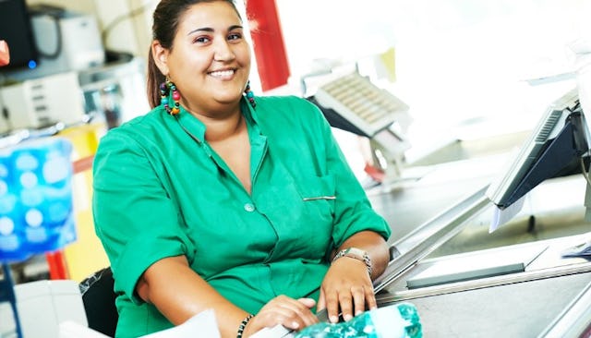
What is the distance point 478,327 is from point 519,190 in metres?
0.47

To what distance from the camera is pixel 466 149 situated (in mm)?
2652

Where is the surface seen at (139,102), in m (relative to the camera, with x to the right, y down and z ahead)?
(-1.10, -0.47, 6.59)

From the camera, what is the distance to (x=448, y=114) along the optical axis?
3.20m

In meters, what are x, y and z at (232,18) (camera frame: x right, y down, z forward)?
(-0.11, -0.26, 1.62)

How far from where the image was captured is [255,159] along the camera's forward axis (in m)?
1.62

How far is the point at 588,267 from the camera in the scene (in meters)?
1.33

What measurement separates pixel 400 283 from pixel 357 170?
1177mm

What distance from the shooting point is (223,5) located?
1.63 meters

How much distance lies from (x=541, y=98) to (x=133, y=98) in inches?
169

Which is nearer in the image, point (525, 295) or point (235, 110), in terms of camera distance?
point (525, 295)

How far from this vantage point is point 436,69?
4.38 m

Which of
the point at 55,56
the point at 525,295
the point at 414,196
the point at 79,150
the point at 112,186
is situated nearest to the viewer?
the point at 525,295

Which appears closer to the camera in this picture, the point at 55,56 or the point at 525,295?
the point at 525,295

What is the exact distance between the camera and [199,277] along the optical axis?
141 cm

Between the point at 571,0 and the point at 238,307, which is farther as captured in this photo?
the point at 571,0

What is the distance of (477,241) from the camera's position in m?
1.65

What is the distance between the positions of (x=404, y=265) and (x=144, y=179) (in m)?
0.46

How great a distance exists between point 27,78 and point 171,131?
5.41 m

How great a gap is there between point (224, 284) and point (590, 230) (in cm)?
62

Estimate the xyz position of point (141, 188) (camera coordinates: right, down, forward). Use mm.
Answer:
(-245, 32, 1483)

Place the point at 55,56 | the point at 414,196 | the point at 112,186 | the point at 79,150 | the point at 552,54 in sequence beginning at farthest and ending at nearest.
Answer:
the point at 55,56 > the point at 79,150 > the point at 552,54 > the point at 414,196 > the point at 112,186

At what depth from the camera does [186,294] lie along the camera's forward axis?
4.54 feet
